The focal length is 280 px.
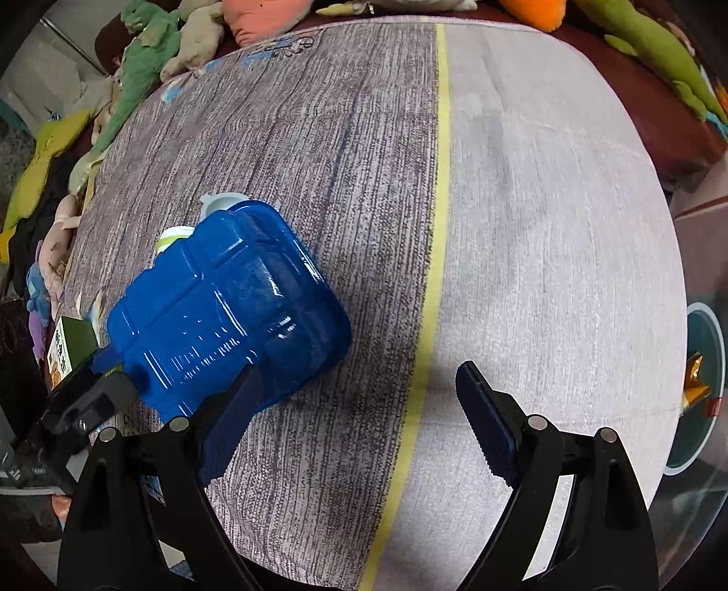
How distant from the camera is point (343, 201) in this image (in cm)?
20.6

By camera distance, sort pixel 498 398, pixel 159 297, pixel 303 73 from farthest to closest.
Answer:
pixel 303 73 → pixel 159 297 → pixel 498 398

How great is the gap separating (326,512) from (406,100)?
35.5 cm

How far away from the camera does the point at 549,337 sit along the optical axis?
152 millimetres

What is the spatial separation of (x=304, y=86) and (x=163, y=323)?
0.299m

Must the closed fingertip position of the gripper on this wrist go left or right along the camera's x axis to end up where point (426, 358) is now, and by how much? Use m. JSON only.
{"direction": "right", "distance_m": 0.040}

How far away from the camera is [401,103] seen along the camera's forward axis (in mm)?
220

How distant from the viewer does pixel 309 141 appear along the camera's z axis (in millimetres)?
230

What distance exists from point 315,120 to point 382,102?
69mm

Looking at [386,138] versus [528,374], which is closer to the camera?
[528,374]

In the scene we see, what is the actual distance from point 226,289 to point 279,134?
20.5 centimetres

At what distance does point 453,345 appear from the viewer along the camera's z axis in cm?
16.6

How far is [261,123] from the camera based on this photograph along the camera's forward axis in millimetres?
254

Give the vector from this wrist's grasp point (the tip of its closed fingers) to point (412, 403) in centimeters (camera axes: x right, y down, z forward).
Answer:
(3.1, 3.1, 3.3)

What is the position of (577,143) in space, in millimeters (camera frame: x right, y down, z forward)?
(203, -140, 173)

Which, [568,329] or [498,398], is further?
[568,329]

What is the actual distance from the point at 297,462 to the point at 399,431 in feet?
0.248

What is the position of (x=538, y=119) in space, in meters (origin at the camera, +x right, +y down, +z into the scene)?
(0.169, -0.165, 0.186)

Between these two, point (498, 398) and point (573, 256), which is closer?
point (498, 398)

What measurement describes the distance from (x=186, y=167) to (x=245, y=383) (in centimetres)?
30.6

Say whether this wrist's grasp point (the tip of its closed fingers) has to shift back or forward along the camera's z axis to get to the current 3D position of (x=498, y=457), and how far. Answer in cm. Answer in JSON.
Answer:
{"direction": "back", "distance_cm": 6.1}

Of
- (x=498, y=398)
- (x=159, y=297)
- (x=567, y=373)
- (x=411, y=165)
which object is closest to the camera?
(x=498, y=398)

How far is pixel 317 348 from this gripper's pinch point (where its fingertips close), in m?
0.024

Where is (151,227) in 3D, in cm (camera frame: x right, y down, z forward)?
(-24.9, -7.9, 26.0)

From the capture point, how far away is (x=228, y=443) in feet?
0.248

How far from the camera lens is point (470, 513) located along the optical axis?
13.5 centimetres

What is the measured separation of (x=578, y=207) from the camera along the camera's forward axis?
164 millimetres
